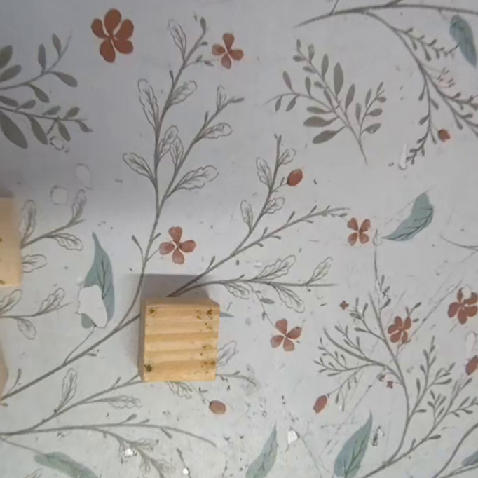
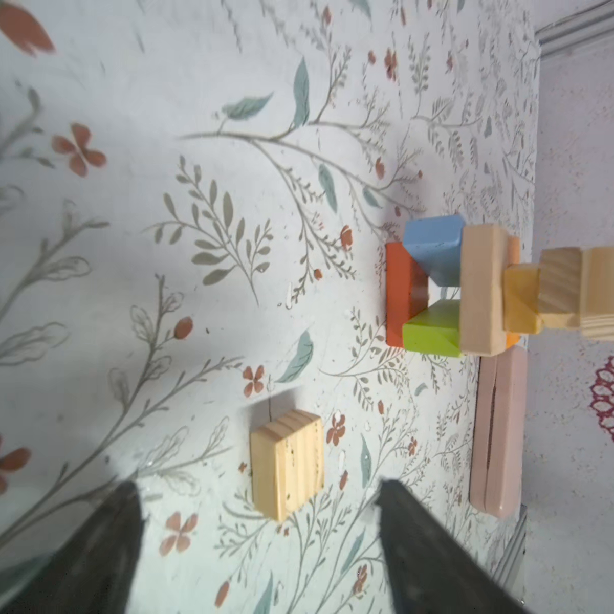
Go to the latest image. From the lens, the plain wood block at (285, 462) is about 13.3 centimeters away.
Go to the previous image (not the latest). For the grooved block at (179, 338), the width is 3.1 centimeters.
